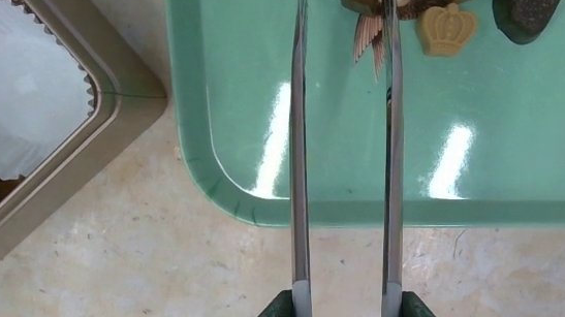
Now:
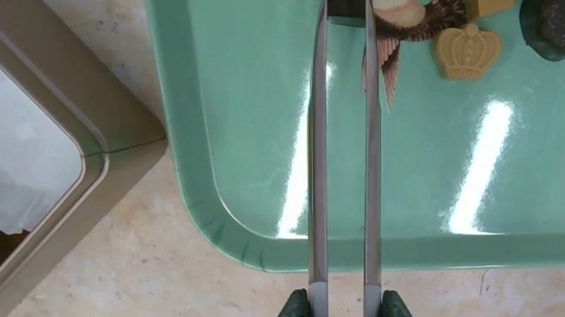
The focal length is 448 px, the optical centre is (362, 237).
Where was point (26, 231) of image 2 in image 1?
[22, 177]
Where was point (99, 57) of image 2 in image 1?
[107, 17]
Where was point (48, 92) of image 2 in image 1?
[67, 32]
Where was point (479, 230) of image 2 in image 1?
[455, 195]
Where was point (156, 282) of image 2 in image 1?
[145, 240]
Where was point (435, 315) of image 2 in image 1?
[412, 277]
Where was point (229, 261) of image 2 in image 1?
[219, 221]
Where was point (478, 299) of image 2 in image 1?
[452, 263]
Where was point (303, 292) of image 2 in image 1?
on the gripper
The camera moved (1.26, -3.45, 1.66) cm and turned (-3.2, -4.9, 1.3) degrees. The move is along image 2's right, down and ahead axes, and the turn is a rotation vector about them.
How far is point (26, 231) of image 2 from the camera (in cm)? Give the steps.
Same point in image 1: (22, 177)
Lens distortion: too large to triangulate
Depth by eye ≈ 21.1 cm
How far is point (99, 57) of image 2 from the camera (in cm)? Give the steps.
Same point in image 1: (107, 17)
Lens distortion: small
Without the rotation = (107, 17) rotated by (3.2, 4.9, -1.3) degrees = (144, 1)
Disparity in y = 1 - 57 = -56 px
Pixels from centre = 1 - 237 = -236 px
Depth = (focal length × move down - pixels from centre × move ahead) / disparity = (448 × (-3.45) - (-236) × 1.66) / (-56) = (-1545.6 - (-391.76)) / (-56) = -1153.84 / (-56) = 20.6 cm
